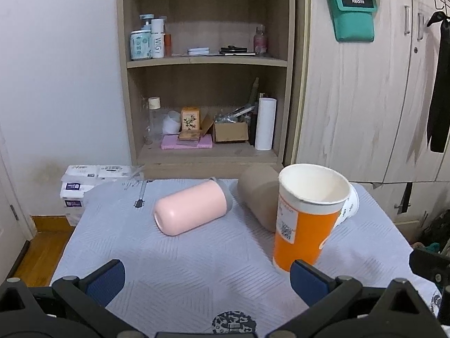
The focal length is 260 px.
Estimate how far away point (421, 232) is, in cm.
97.3
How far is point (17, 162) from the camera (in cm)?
114.5
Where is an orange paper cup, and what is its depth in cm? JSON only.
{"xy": [304, 218], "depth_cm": 25.9}
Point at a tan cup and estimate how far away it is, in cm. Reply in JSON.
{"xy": [259, 195], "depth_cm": 38.7}
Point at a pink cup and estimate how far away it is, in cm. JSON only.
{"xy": [193, 206], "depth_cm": 38.1}
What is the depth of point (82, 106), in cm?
102.3
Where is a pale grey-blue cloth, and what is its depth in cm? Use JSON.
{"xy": [184, 265], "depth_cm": 34.7}
